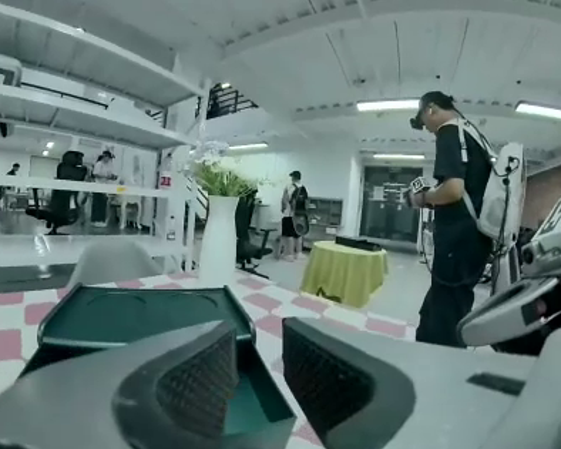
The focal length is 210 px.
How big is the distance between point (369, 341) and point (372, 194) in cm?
533.3

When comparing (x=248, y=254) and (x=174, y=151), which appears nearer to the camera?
(x=174, y=151)

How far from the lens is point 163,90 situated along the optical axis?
1390 mm

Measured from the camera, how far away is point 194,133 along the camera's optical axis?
1.539 meters

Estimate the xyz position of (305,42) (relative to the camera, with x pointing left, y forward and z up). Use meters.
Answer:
(-0.336, 2.009, 2.079)

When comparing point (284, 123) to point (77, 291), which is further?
point (284, 123)

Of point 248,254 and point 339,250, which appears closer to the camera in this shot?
point 339,250

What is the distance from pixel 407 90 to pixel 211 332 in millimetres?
3795

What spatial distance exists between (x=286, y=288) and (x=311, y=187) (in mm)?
4439

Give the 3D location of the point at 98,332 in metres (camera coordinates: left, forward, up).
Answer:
(0.191, 0.171, -0.121)

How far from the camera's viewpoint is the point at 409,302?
2.377 metres

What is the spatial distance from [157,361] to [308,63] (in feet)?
10.526

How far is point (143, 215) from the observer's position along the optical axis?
3.361m

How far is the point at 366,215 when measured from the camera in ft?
16.171

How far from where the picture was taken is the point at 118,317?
0.210 m

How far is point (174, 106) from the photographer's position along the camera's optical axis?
1724 mm

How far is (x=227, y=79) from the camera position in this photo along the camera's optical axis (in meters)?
2.409

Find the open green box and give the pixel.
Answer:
[140, 315]

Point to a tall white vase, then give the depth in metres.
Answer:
[221,235], 0.503 metres
